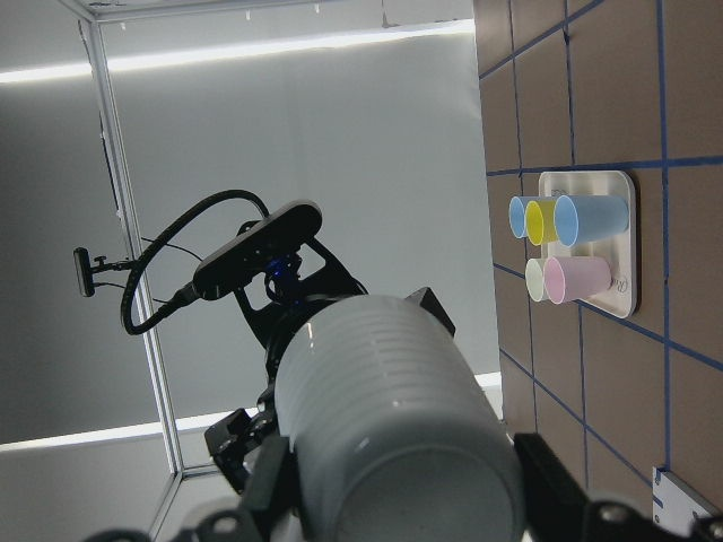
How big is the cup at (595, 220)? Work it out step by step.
Real span: about 10.3 cm
Edges: (554, 220), (628, 220)
Span in pixels = 628 - 554 = 74 px
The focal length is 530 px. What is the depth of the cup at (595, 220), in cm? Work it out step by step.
Distance from the camera = focal length * real span / span in pixels = 530 * 10.3 / 74 = 73.8 cm
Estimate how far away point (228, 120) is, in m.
2.241
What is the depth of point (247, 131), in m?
2.253
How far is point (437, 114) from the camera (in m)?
2.270
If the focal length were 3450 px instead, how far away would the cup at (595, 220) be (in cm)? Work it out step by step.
Distance from the camera = focal length * real span / span in pixels = 3450 * 10.3 / 74 = 480.2 cm
